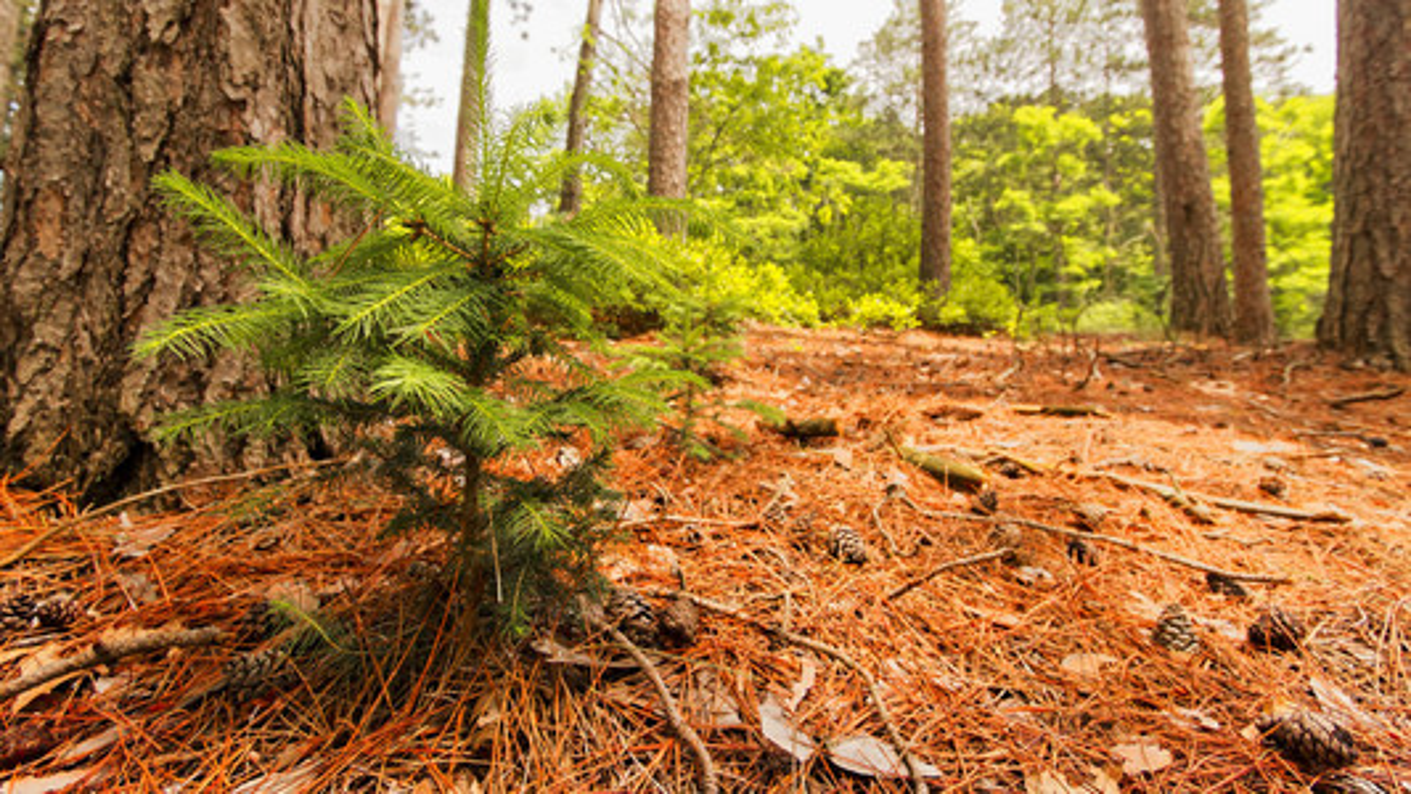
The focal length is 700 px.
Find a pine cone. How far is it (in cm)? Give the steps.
Position in the image: (1309, 739)
Opposite edges: (1258, 723), (1356, 755)
Span in the image = sqrt((1356 - 1258)^2 + (755 - 723)^2) = 103 px
Real span: about 5.0 cm
Depth = focal length * real span / span in the image = 700 * 5.0 / 103 = 34.0 cm
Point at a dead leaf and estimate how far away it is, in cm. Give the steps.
Position in the image: (874, 758)
Opposite edges: (829, 747), (938, 774)
Span in the image = sqrt((938 - 829)^2 + (774 - 747)^2) = 112 px
Real span: about 5.3 cm
Depth = focal length * real span / span in the image = 700 * 5.3 / 112 = 33.1 cm
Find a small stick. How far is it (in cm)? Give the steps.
Position in the image: (1105, 541)
Opposite edges: (906, 501), (1287, 580)
Span in the image = sqrt((1287 - 906)^2 + (580 - 501)^2) = 389 px
Real span: about 29.5 cm
Depth = focal length * real span / span in the image = 700 * 29.5 / 389 = 53.1 cm
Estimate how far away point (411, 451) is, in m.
0.333
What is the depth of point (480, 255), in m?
0.333
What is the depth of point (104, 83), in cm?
47.2
